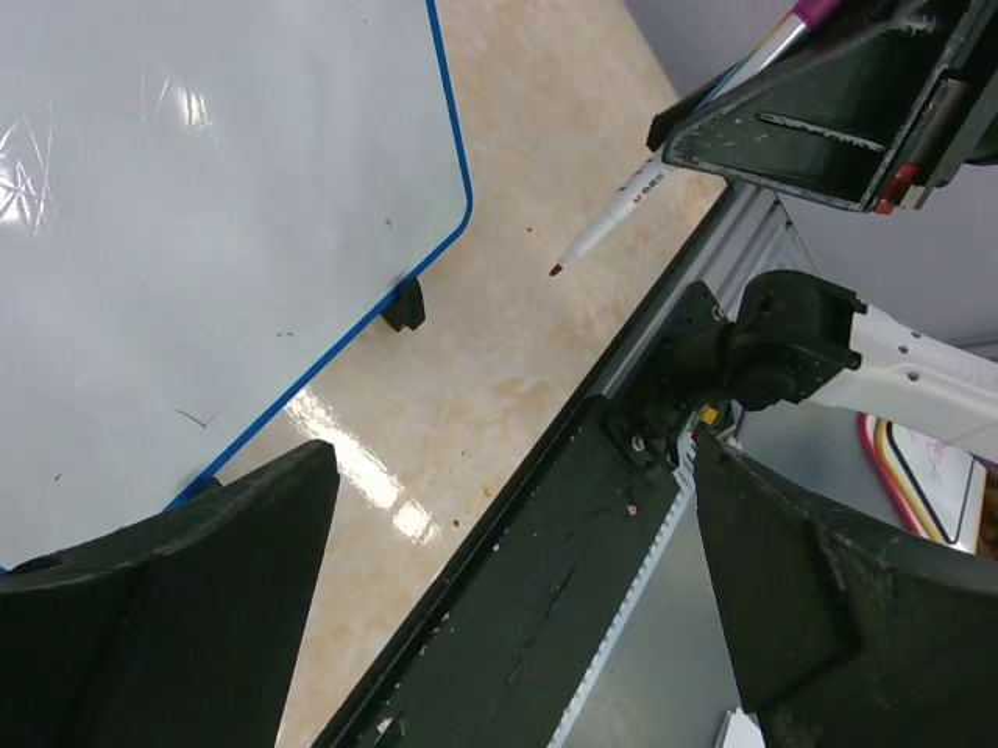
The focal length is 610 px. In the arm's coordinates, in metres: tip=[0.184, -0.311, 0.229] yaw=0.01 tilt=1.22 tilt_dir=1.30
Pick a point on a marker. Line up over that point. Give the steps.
Marker: at (782, 35)
Where the gripper would land: (266, 496)
Error right in the image ~ 0.096 m
Error up in the image ~ 0.153 m
Image right, in the arm's axes = (cos(yaw), sin(yaw)) = (cos(0.01), sin(0.01)) = (1.000, 0.010)
Image up, in the arm's axes = (-sin(yaw), cos(yaw)) = (-0.010, 1.000)
Move = error right * image right + error up * image up = 0.096 * (1.000, 0.010) + 0.153 * (-0.010, 1.000) = (0.094, 0.154) m
Goal = tip + move = (0.184, -0.311) + (0.094, 0.154) = (0.278, -0.157) m
Length of the move = sqrt(0.094**2 + 0.154**2) = 0.180 m
Already lined up (within 0.02 m)? 0.180 >= 0.02, so no
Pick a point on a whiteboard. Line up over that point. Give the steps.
Whiteboard: at (230, 172)
Where the gripper would land: (266, 496)
Error right in the image ~ -0.053 m
Error up in the image ~ 0.122 m
Image right, in the arm's axes = (cos(yaw), sin(yaw)) = (cos(0.01), sin(0.01)) = (1.000, 0.010)
Image up, in the arm's axes = (-sin(yaw), cos(yaw)) = (-0.010, 1.000)
Move = error right * image right + error up * image up = -0.053 * (1.000, 0.010) + 0.122 * (-0.010, 1.000) = (-0.054, 0.121) m
Goal = tip + move = (0.184, -0.311) + (-0.054, 0.121) = (0.130, -0.190) m
Length of the move = sqrt((-0.054)**2 + 0.121**2) = 0.133 m
Already lined up (within 0.02 m)? 0.133 >= 0.02, so no
